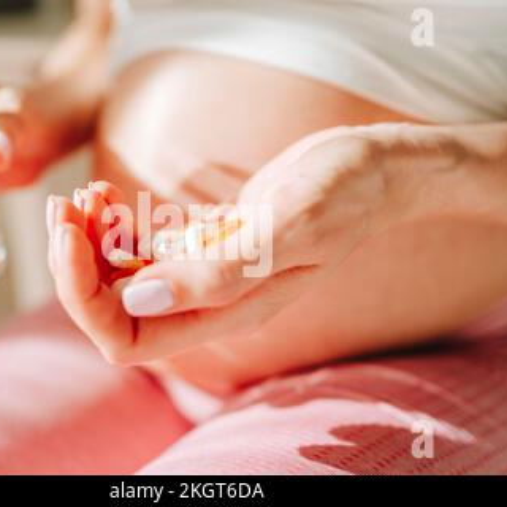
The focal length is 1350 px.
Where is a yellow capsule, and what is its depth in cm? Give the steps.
Location: (125, 260)
Edges: (108, 255), (146, 265)
Size in the image = √((146 - 108)² + (265 - 255)²) = 39 px
Physical size ≈ 1.4 cm
Distance from the camera = focal length · physical size / size in the image = 1350 · 1.4 / 39 = 48.5 cm
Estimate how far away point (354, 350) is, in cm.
61.8
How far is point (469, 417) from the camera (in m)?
0.585
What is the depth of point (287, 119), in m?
0.589
